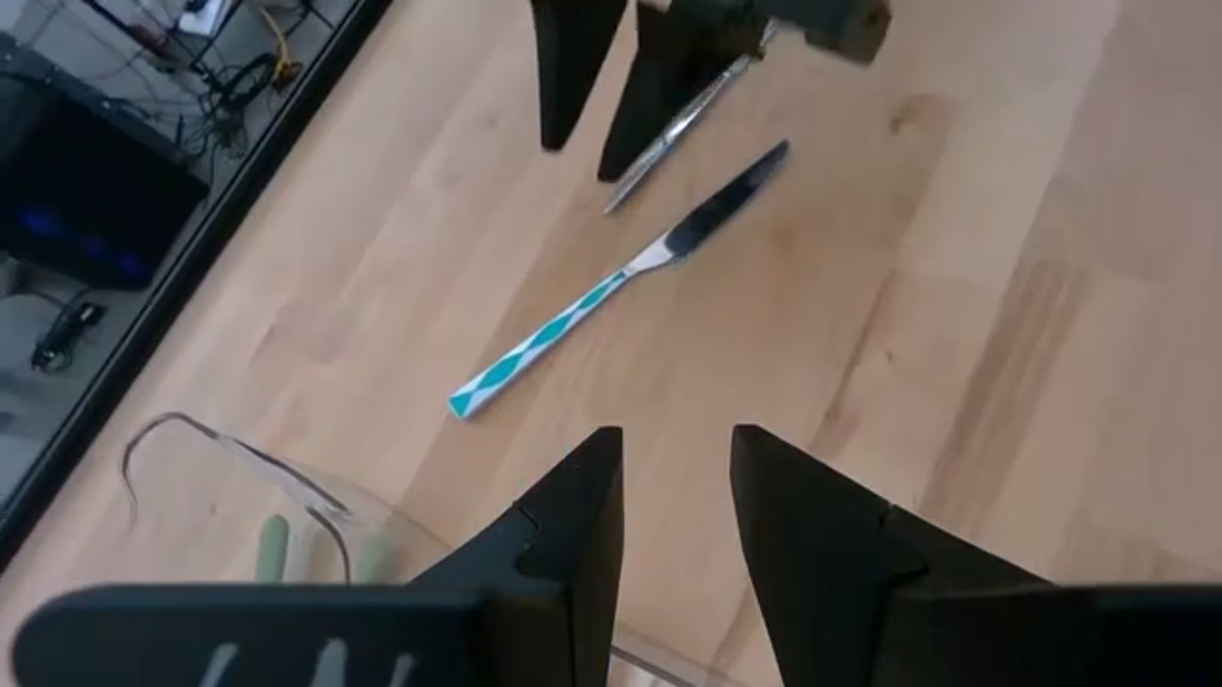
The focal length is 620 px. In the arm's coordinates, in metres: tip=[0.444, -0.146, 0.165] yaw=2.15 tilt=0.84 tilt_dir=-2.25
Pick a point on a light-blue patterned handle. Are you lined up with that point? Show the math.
Light-blue patterned handle: pixel (482, 390)
Spot straight below the gripper: (778, 560)
Gap right in the image ≈ -0.150 m
Gap up in the image ≈ 0.096 m
Image right, in the arm's axes = (cos(yaw), sin(yaw)) = (cos(2.15), sin(2.15)) = (-0.547, 0.837)
Image up, in the arm's axes = (-sin(yaw), cos(yaw)) = (-0.837, -0.547)
Move = gap right × image right + gap up × image up = -0.150 × (-0.547, 0.837) + 0.096 × (-0.837, -0.547) = (0.002, -0.178) m
New position = tip + move = (0.444, -0.146) + (0.002, -0.178) = (0.446, -0.324) m
Length of the move = √(0.002² + (-0.178)²) = 0.178 m
Lined up (within 0.02 m)? 0.178 ≥ 0.02, so no
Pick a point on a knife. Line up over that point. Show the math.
Knife: pixel (707, 218)
Spot straight below the gripper: (778, 560)
Gap right in the image ≈ -0.018 m
Gap up in the image ≈ 0.175 m
Image right, in the arm's axes = (cos(yaw), sin(yaw)) = (cos(2.15), sin(2.15)) = (-0.547, 0.837)
Image up, in the arm's axes = (-sin(yaw), cos(yaw)) = (-0.837, -0.547)
Move = gap right × image right + gap up × image up = -0.018 × (-0.547, 0.837) + 0.175 × (-0.837, -0.547) = (-0.137, -0.111) m
New position = tip + move = (0.444, -0.146) + (-0.137, -0.111) = (0.307, -0.257) m
Length of the move = √((-0.137)² + (-0.111)²) = 0.176 m
Lined up before the move (within 0.02 m)? 0.176 ≥ 0.02, so no
